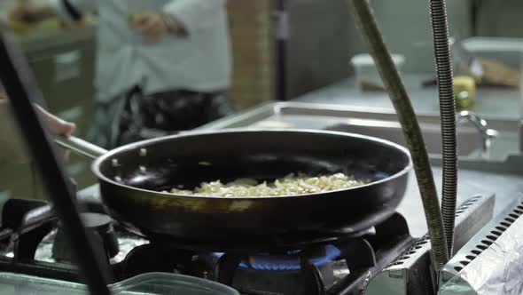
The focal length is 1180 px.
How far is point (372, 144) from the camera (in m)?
1.336
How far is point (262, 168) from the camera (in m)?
1.402
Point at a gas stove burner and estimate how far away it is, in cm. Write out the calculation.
Pixel: (287, 259)
Opposite edges: (216, 258), (340, 253)
Span in pixels = sqrt((340 - 216)^2 + (258 - 253)^2) = 124 px
True span ≈ 12.2 cm
Depth = focal length * true span / span in pixels = 1180 * 12.2 / 124 = 116.1 cm
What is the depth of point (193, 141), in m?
1.390
